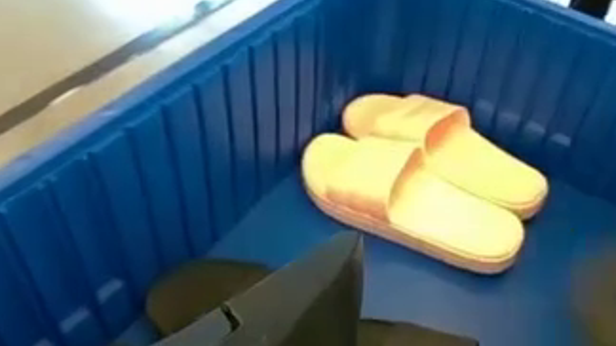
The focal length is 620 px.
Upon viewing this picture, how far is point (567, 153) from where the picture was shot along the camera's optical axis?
66.0 centimetres

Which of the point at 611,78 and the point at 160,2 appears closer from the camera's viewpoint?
the point at 611,78

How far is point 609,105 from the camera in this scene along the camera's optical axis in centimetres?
59.8

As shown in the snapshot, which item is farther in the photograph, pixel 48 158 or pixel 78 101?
pixel 78 101

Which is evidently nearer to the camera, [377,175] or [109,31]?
[377,175]

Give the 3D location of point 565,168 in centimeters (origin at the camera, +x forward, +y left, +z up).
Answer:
(66.8, -29.5, 0.5)

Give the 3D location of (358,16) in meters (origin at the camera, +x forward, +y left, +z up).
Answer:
(0.663, -0.056, 0.170)

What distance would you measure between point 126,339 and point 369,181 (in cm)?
25.1

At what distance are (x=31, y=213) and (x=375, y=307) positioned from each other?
29.0 centimetres

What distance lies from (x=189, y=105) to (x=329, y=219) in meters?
0.21

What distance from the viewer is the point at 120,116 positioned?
1.460 feet

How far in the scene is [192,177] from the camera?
1.763ft

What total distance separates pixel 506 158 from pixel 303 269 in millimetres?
612

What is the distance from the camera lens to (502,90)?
66.7 centimetres

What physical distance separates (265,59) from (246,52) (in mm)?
31

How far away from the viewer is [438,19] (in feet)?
2.19

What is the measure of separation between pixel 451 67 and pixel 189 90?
1.089 feet

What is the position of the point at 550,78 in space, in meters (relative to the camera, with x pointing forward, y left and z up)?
(0.624, -0.260, 0.101)

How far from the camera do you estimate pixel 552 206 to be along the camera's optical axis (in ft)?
2.14

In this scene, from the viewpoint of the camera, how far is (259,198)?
0.65 meters

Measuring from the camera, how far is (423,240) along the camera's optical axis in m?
0.58

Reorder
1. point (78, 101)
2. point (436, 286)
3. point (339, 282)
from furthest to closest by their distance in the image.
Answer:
point (78, 101) → point (436, 286) → point (339, 282)

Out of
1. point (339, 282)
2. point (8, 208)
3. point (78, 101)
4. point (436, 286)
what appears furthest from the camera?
point (78, 101)
